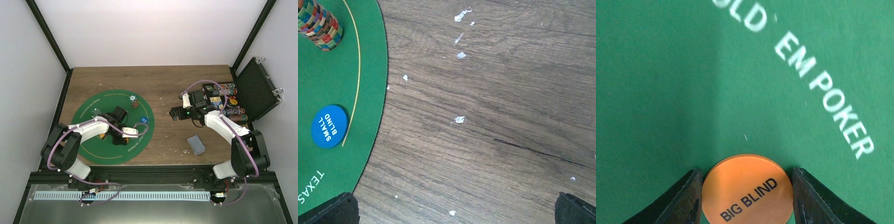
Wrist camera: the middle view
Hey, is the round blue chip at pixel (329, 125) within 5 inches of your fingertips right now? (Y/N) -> N
